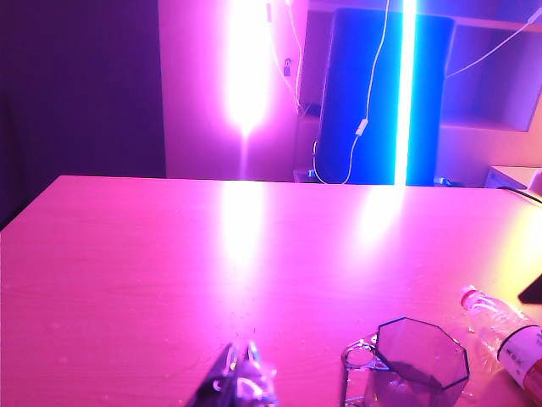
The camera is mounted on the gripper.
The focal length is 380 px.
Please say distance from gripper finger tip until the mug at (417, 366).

It's 29cm.

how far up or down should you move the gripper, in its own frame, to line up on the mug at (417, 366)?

You'd move 20cm down.

